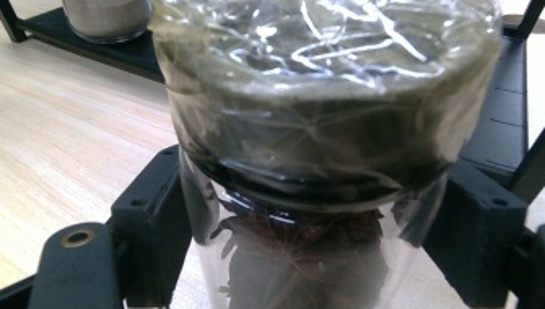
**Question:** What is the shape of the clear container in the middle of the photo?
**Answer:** Roughly cylindrical

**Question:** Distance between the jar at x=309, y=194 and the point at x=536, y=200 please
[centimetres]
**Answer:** 18.0 cm

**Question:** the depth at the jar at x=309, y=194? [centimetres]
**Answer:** 5.5 cm

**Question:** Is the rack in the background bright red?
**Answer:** No, the rack in the background is black.

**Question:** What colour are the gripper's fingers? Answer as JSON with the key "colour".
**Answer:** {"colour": "black"}

